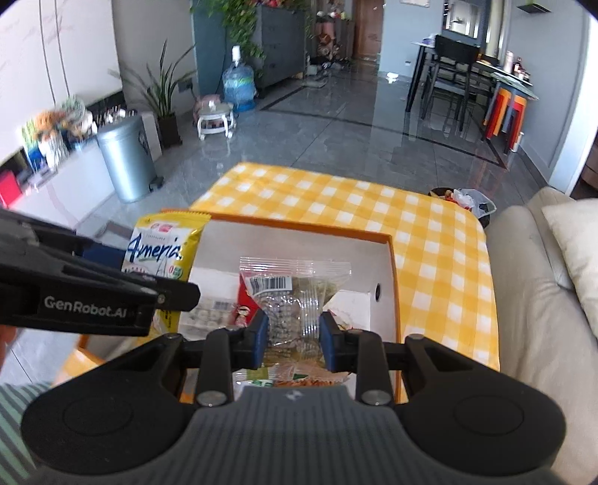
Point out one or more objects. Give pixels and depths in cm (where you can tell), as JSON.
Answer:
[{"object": "clear barcoded packet", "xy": [295, 291]}, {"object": "yellow-checked table", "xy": [430, 239], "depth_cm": 46.5}]

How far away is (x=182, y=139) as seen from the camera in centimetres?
173.4

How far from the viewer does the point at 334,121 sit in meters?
1.989

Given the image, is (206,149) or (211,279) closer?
(211,279)

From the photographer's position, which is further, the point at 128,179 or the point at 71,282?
the point at 128,179

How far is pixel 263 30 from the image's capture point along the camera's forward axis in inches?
75.90

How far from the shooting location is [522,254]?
0.508 metres

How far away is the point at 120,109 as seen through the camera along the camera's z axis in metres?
1.241

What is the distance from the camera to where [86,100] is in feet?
3.524

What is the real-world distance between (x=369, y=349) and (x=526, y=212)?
2.665 ft

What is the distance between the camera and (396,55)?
3355mm

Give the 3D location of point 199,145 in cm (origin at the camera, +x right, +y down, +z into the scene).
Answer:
(-63.1, -69.5, 165.8)

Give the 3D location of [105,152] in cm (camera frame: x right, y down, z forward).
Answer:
(-89.8, -46.9, 103.5)

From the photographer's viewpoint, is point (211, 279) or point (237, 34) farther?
point (237, 34)

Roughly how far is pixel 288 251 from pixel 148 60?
1.919m

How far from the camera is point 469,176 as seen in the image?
1.518 metres

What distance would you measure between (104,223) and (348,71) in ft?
13.327

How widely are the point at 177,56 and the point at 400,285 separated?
2.192 meters
